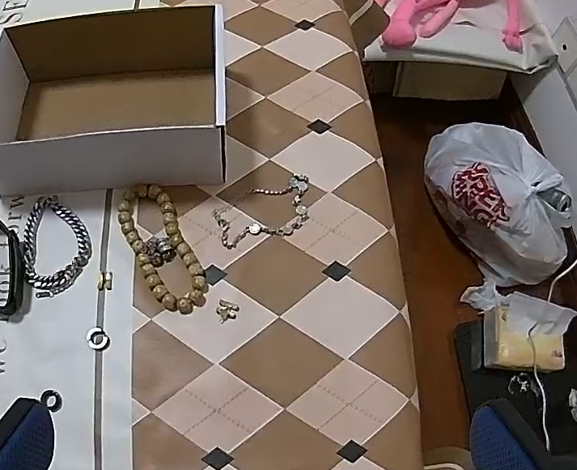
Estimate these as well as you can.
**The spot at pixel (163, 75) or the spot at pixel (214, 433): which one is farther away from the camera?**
The spot at pixel (163, 75).

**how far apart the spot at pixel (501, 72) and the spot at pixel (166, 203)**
Roughly 769 mm.

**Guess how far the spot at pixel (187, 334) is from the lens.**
Roughly 314 mm.

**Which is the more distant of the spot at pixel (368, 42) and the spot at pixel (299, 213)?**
The spot at pixel (368, 42).

